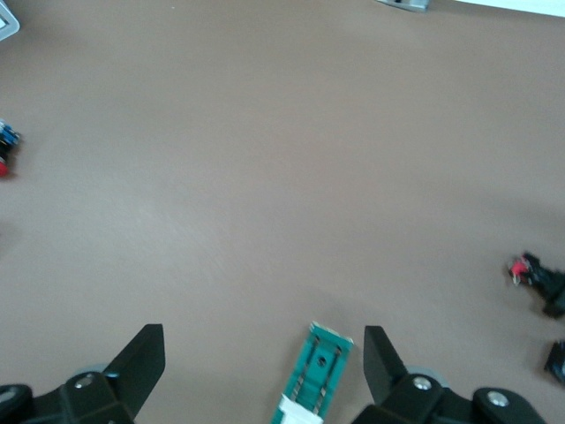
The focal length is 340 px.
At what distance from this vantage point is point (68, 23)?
590mm

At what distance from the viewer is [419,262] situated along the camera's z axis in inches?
14.96

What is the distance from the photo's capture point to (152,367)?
0.455 feet

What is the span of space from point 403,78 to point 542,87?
17.9 centimetres

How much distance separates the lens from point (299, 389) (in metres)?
0.311

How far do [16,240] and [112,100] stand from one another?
236 mm

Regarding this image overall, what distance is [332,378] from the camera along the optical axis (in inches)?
11.98

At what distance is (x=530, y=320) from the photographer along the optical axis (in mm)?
347

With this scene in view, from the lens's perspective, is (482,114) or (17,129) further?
(17,129)

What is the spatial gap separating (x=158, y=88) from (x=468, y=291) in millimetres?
496

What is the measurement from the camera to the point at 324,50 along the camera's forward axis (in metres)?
0.508

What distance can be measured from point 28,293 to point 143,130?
25.3 cm

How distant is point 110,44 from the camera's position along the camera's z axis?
1.835 feet

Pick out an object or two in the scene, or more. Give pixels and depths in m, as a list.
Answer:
- load switch (318, 379): 0.305 m

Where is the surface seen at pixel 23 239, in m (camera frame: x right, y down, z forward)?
(-0.339, 0.031, 0.439)

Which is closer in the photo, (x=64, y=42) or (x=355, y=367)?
(x=355, y=367)

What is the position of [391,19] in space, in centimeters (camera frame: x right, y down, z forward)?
(16.2, -29.9, 51.8)

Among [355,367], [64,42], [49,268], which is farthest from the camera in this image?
[64,42]
